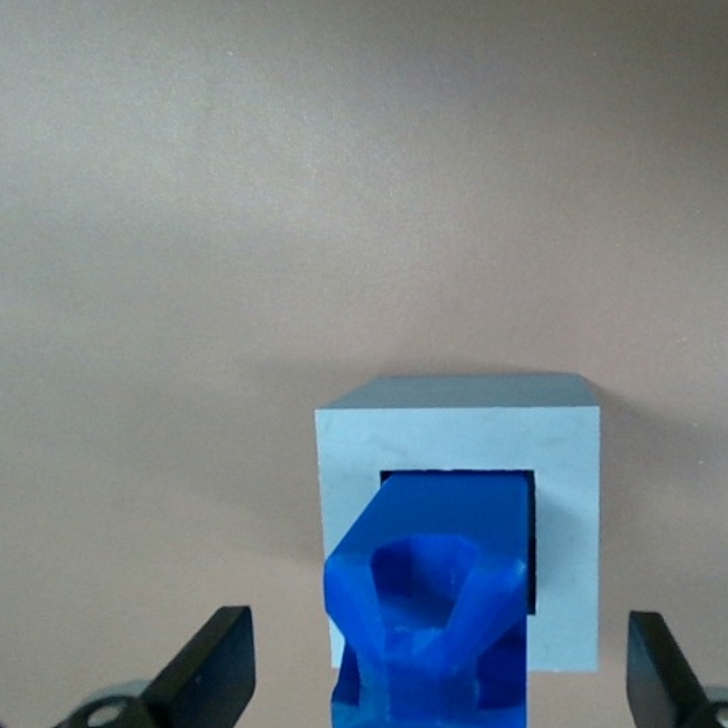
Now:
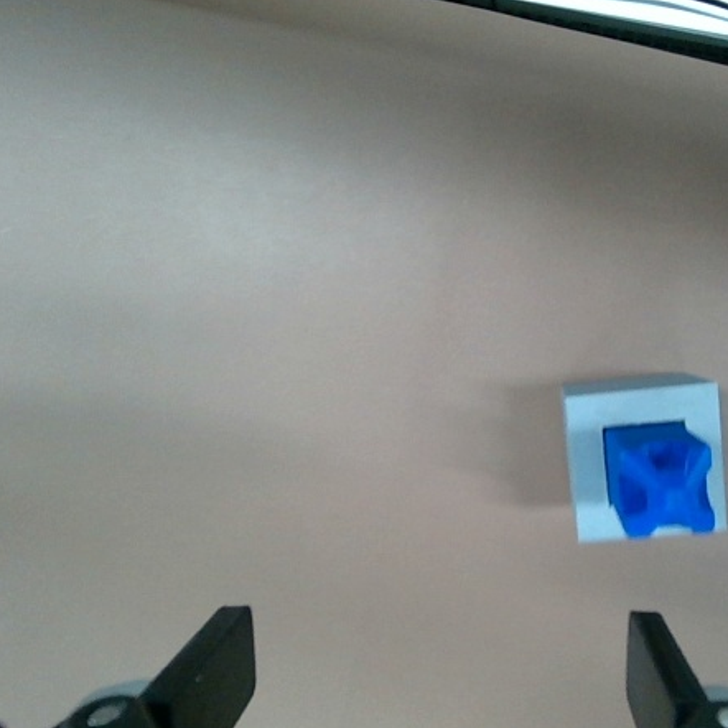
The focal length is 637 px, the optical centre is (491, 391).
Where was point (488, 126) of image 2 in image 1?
out of view
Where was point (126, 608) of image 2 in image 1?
out of view
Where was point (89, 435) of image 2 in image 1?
out of view
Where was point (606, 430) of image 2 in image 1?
[388, 475]
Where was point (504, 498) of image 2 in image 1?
[282, 543]
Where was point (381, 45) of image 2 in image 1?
out of view
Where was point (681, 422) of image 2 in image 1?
[526, 473]
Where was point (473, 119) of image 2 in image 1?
out of view
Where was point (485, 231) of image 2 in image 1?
[267, 109]
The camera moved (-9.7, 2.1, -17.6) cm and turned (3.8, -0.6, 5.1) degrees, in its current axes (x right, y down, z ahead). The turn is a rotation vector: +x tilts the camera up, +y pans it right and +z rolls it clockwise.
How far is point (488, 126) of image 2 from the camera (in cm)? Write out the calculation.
Same point in image 1: out of view, so can't triangulate
Depth by eye ≈ 44.5 cm
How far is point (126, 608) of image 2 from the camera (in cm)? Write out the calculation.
Same point in image 1: out of view, so can't triangulate
Depth by eye ≈ 49.3 cm
